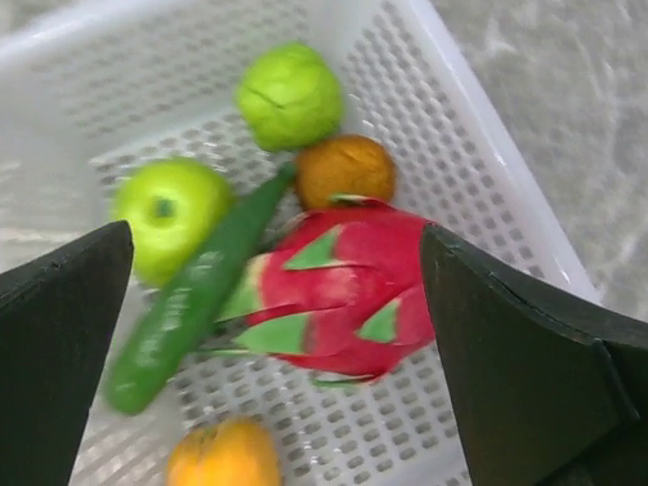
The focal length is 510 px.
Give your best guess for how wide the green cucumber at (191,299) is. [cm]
roughly 2.8 centimeters
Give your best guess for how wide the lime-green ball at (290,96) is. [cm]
roughly 6.1 centimeters
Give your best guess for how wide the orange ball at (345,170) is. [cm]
roughly 3.9 centimeters
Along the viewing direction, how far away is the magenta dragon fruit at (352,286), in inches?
roughly 9.5 inches
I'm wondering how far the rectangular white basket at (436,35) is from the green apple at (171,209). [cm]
roughly 17.3 centimeters
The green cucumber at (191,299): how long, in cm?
roughly 14.8 centimeters
